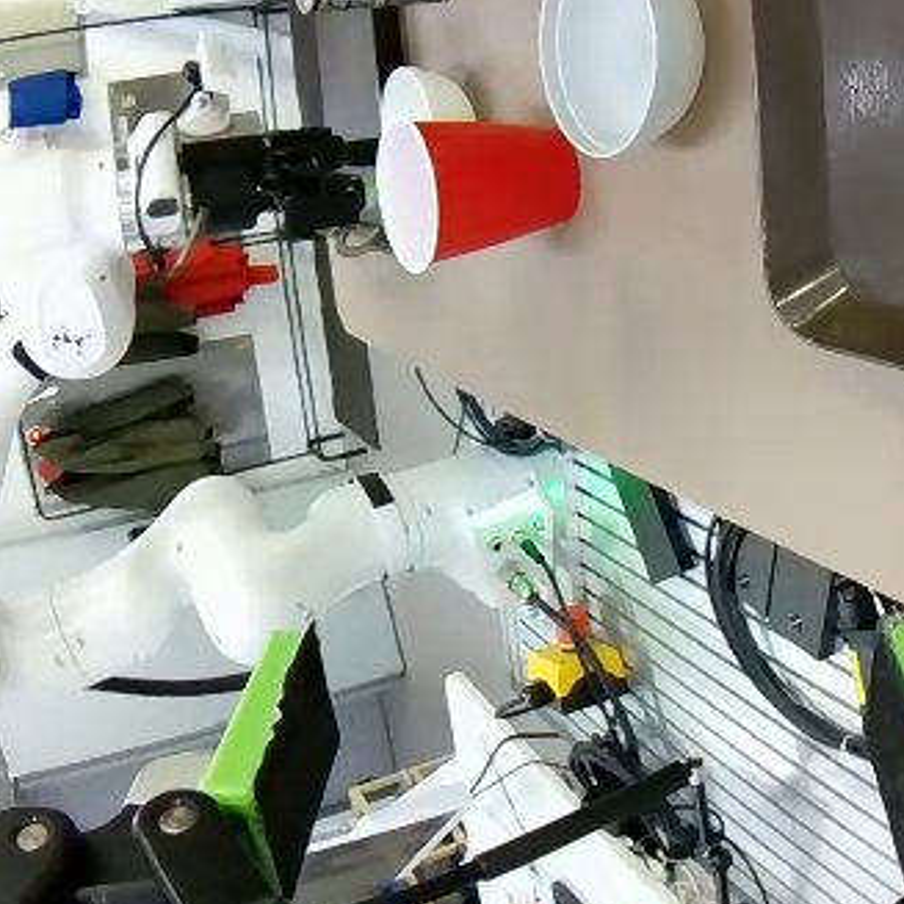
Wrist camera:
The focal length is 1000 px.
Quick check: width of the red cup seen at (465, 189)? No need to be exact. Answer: about 8 cm
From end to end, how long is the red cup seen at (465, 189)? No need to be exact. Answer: about 13 cm
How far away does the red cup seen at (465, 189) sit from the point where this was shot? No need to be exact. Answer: about 57 cm
